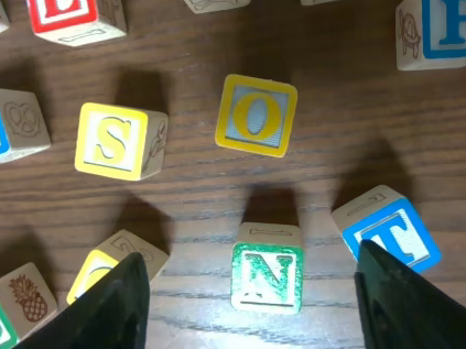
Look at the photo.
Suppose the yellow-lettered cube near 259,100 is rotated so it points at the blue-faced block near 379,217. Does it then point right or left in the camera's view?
right

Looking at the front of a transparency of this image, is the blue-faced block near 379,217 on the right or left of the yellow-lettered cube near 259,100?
right

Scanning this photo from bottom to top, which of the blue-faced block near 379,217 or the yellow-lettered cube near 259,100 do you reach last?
the yellow-lettered cube

